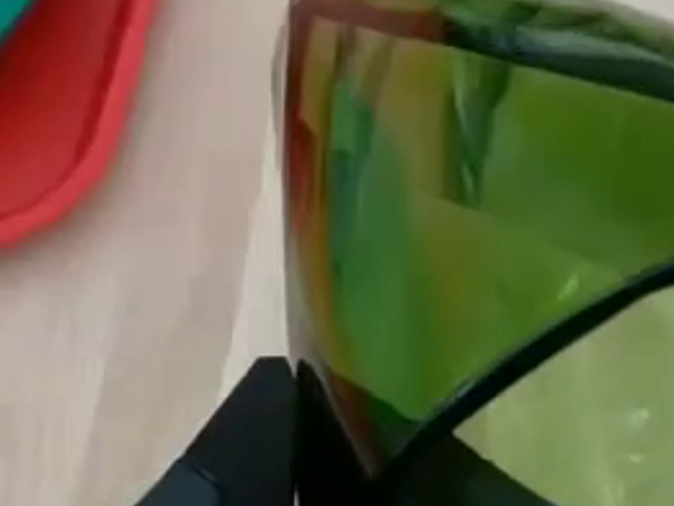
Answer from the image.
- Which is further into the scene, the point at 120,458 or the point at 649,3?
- Of the point at 120,458 and the point at 649,3, the more remote from the camera is the point at 649,3.
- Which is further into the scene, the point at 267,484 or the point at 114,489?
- Of the point at 267,484 and the point at 114,489, the more remote from the camera is the point at 114,489.
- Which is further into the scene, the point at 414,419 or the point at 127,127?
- Of the point at 414,419 and the point at 127,127, the more remote from the camera is the point at 127,127.
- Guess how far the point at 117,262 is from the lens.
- From the viewpoint of this photo, the point at 117,262 is 33.9 cm away.
